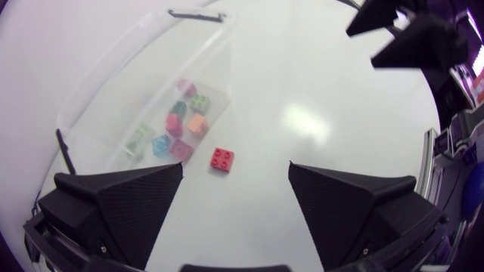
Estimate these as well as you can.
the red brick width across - 34 millimetres
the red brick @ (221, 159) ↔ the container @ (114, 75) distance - 230 millimetres
